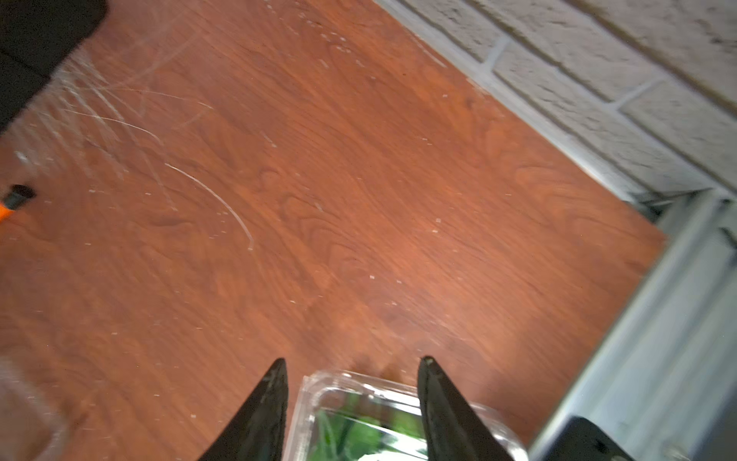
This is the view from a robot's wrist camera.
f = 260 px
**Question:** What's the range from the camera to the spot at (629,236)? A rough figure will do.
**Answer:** 10 in

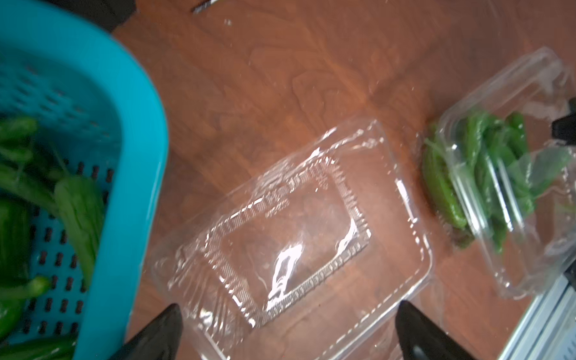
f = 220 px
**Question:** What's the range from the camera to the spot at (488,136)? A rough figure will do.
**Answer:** 9 in

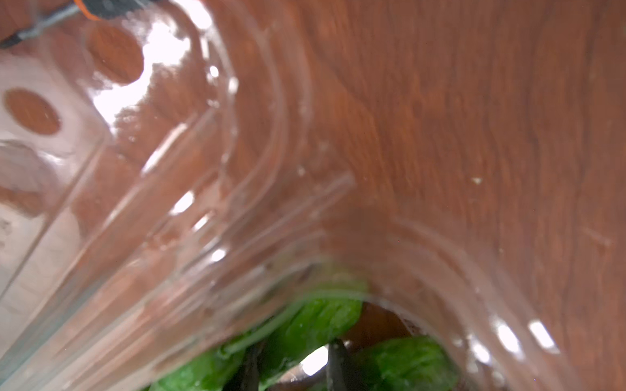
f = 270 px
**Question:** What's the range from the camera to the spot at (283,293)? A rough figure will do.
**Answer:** 4 in

